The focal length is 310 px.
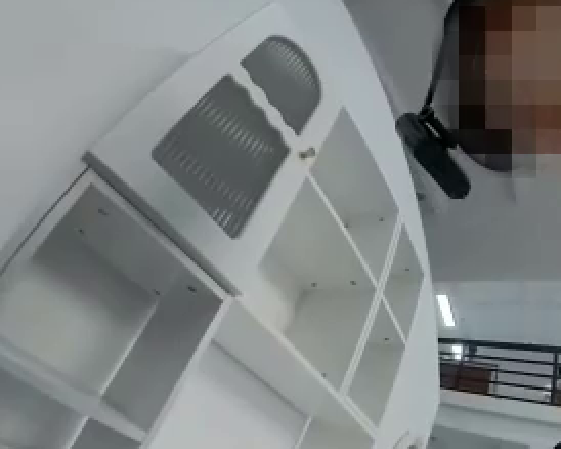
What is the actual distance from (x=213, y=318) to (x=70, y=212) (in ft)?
0.927

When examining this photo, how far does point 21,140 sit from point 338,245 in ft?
2.342

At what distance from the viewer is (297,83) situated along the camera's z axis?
69.8 centimetres

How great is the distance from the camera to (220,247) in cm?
44.3

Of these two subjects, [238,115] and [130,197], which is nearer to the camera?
[130,197]

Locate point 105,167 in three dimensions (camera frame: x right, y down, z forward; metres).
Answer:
(-0.201, -0.079, 0.342)

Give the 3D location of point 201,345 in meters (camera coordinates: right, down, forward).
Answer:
(-0.108, 0.167, 0.401)

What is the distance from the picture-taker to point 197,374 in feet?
2.124

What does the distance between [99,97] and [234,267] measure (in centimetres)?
48.6

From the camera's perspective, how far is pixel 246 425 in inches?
28.52

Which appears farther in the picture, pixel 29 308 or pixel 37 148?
pixel 37 148

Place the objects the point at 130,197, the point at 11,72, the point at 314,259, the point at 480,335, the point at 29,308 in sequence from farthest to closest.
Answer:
the point at 480,335 > the point at 314,259 > the point at 11,72 > the point at 29,308 > the point at 130,197

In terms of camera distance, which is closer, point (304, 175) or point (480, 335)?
point (304, 175)

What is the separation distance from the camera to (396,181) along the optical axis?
177.2 centimetres

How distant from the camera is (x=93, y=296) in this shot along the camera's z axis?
50.1 centimetres

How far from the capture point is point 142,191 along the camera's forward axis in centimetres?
37.0

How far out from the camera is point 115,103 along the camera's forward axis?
24.74 inches

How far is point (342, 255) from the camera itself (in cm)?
79.8

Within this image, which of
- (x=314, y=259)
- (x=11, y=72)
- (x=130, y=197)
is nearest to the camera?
(x=130, y=197)

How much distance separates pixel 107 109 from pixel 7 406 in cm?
62.8

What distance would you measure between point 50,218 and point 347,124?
0.780 meters

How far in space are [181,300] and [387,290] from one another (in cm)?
88.1

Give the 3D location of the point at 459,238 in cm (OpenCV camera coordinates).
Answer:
(307.7, 9.7, 535.2)
